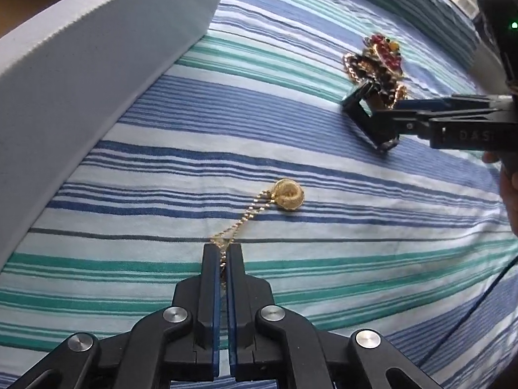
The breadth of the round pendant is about 2.3 cm.
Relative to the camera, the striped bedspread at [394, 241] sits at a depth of 22.3 cm.
